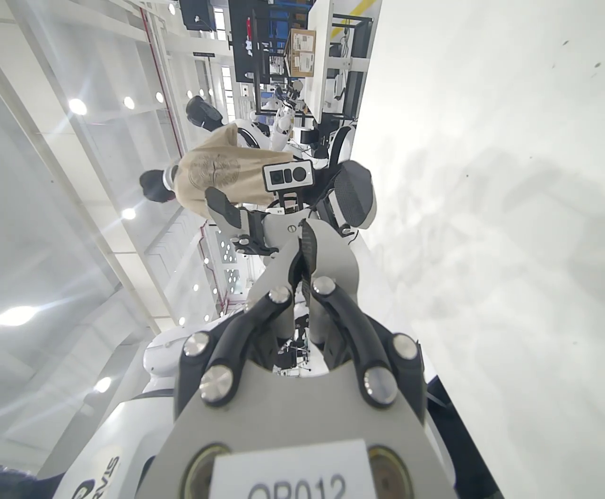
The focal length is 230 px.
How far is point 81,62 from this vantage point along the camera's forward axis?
3088 mm

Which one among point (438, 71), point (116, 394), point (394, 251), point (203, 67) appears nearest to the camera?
point (438, 71)

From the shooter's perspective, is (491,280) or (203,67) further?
(203,67)

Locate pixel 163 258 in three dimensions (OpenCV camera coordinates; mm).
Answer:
(-3055, 434, 4520)

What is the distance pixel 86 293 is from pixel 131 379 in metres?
1.813

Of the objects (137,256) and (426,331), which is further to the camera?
(137,256)

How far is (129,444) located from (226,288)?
605.6 cm

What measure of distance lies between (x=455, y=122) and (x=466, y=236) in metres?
0.115

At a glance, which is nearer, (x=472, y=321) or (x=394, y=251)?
(x=472, y=321)

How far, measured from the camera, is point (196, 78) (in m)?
4.898

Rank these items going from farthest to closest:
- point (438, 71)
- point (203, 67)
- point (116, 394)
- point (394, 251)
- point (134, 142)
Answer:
point (203, 67) → point (134, 142) → point (116, 394) → point (394, 251) → point (438, 71)

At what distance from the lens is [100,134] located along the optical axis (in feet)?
11.187

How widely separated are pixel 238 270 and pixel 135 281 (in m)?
2.294

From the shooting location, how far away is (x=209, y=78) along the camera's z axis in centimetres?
487.3

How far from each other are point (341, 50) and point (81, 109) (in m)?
3.841

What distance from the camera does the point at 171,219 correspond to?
194.97 inches

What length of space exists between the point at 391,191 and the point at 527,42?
19.3 centimetres

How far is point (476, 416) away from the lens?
19.1 cm

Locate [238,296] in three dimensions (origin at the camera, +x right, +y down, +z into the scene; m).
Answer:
(-1.903, 1.652, 6.036)

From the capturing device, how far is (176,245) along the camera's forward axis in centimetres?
483.0

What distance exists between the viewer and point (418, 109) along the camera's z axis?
0.266m

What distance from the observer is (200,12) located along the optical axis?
395.9cm

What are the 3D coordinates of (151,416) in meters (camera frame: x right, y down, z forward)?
(-0.269, 0.308, 0.362)
